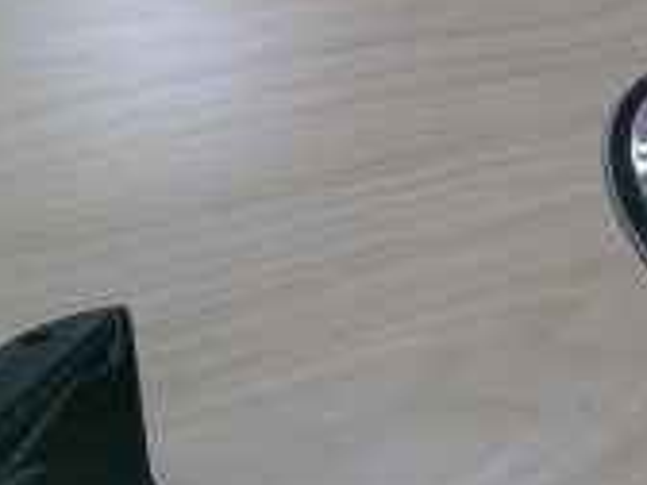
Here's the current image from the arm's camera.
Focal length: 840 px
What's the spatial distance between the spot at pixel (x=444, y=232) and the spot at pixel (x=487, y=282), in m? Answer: 0.019
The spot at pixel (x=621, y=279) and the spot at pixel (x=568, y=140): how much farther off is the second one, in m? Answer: 0.035
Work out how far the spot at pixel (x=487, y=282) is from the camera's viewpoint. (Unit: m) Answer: 0.217
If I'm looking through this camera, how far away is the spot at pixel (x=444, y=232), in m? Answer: 0.227
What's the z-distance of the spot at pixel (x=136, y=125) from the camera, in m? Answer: 0.239
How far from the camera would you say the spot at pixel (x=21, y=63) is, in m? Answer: 0.249
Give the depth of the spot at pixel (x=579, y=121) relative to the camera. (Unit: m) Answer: 0.266
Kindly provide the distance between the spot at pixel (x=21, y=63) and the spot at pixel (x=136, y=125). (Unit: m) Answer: 0.039
